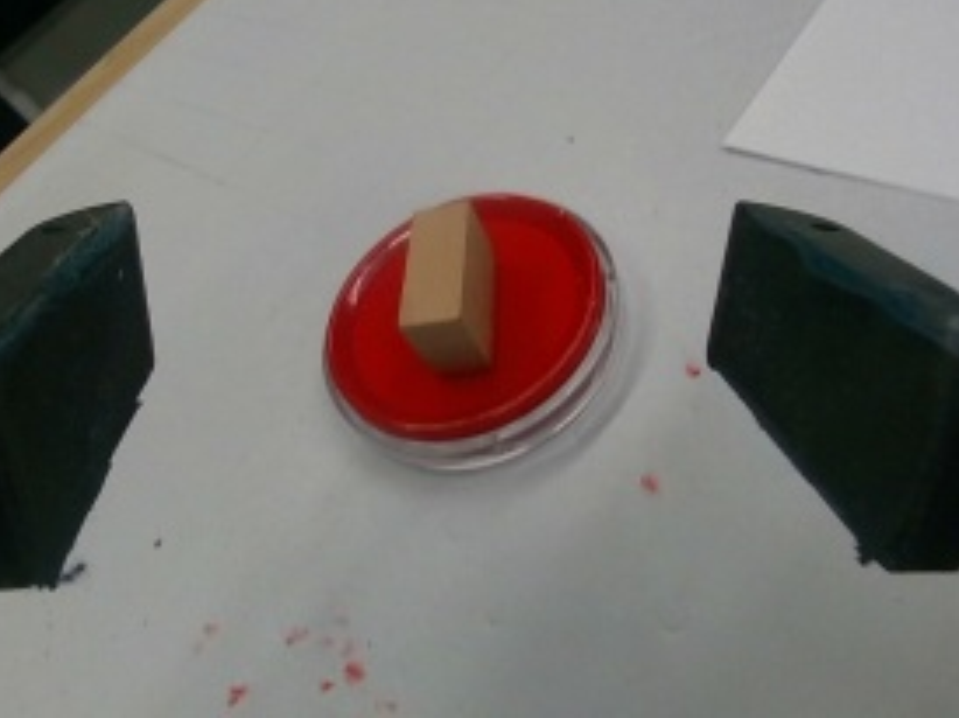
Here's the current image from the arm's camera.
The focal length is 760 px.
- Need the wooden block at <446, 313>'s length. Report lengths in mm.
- 40 mm.
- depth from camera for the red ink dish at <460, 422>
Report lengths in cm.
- 17.6 cm.
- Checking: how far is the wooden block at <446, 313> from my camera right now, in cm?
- 16.7 cm.
